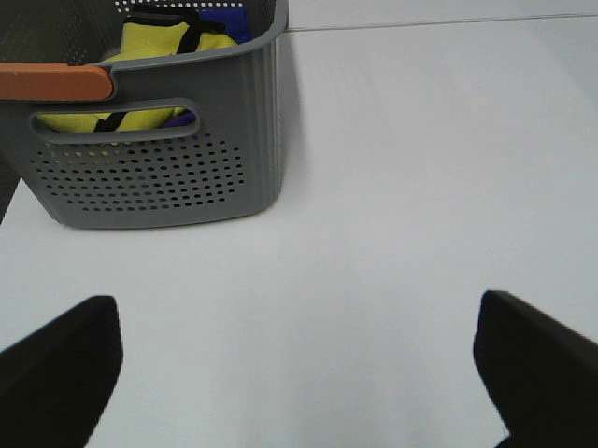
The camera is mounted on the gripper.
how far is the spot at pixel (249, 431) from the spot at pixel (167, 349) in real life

8.9 centimetres.

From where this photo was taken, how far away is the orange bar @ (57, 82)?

28.8 centimetres.

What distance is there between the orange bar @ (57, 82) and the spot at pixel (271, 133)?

15.3 centimetres.

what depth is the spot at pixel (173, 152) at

35.5 centimetres.

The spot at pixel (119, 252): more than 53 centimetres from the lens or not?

No.

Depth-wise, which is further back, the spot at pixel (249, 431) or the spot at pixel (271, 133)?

The spot at pixel (271, 133).

